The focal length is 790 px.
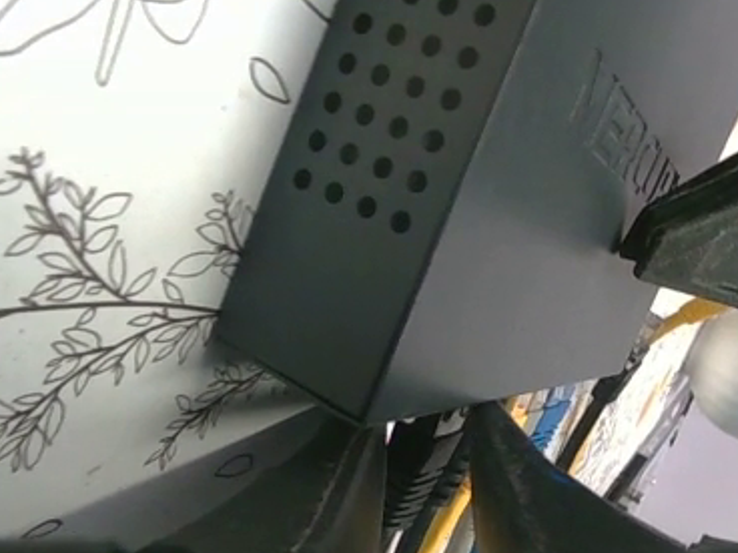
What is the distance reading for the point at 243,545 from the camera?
0.076 meters

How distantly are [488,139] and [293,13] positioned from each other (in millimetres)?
27

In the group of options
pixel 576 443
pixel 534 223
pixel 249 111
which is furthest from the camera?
pixel 576 443

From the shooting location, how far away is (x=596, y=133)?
0.400ft

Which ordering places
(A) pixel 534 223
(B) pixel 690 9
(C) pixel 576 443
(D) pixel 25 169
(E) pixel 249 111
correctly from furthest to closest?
(C) pixel 576 443, (B) pixel 690 9, (A) pixel 534 223, (E) pixel 249 111, (D) pixel 25 169

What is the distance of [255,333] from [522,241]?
0.041 metres

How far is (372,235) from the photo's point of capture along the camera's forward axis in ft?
0.311

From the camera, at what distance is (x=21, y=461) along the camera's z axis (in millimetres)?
86

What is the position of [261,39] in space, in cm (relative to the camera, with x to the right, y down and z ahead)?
(-1.2, -2.7, 9.0)

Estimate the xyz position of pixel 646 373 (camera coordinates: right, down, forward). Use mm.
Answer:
(170, 59, 465)

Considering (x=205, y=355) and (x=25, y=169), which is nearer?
(x=25, y=169)

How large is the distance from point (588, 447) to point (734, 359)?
11.11 inches

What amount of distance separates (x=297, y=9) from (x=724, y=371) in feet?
2.023

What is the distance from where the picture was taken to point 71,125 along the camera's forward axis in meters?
0.075

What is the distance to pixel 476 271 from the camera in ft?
0.343

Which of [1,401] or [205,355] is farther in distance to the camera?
[205,355]

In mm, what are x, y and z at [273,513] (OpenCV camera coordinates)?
(-10, 26, 85)

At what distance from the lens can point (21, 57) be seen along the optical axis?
2.71 inches

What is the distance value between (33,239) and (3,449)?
23 millimetres

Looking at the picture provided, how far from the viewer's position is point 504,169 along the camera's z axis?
0.099 meters

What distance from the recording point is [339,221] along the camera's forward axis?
97mm

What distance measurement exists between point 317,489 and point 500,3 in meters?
0.060

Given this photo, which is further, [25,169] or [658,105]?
[658,105]
